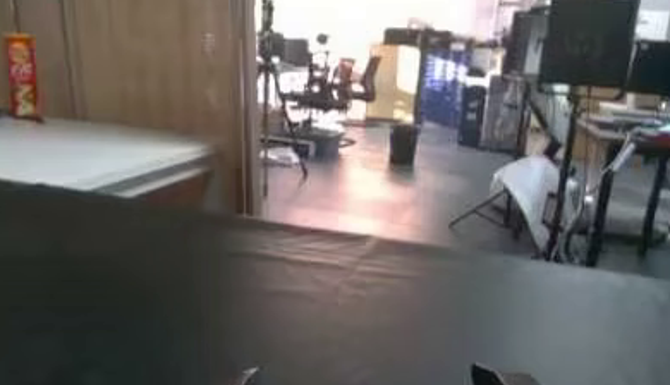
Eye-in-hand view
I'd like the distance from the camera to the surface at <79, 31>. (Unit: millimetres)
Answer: 1607 millimetres
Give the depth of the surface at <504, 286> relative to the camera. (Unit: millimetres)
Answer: 549 millimetres
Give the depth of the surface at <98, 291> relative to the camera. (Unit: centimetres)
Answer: 50.4 centimetres
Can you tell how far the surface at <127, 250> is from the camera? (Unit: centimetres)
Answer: 60.0 centimetres
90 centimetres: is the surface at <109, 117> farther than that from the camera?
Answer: yes
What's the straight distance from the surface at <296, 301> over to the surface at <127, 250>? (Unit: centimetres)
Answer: 21.6 centimetres
